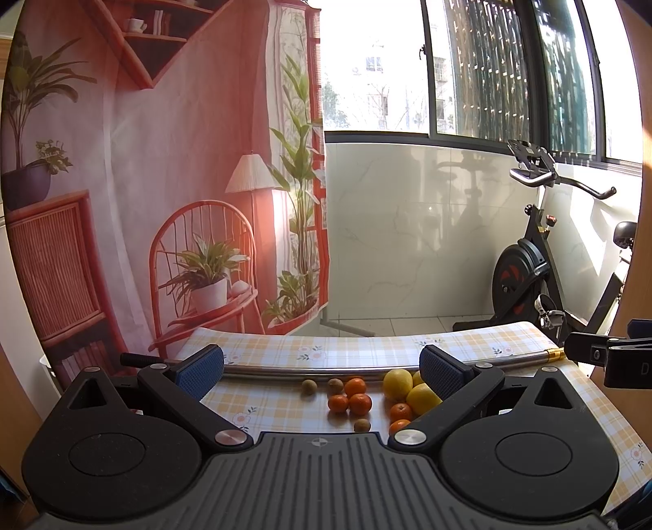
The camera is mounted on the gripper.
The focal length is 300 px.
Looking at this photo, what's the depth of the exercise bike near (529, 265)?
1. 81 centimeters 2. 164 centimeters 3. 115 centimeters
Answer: 3
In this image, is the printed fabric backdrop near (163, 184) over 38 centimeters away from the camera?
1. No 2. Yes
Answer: 2
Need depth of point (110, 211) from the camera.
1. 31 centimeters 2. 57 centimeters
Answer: 2
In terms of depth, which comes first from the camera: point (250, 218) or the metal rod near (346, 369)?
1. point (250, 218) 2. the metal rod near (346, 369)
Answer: 2
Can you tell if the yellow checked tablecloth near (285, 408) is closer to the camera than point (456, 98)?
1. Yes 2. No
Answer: 1
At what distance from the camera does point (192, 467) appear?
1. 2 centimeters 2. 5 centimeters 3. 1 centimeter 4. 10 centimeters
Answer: 2
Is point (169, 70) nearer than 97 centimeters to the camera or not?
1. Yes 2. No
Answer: 1
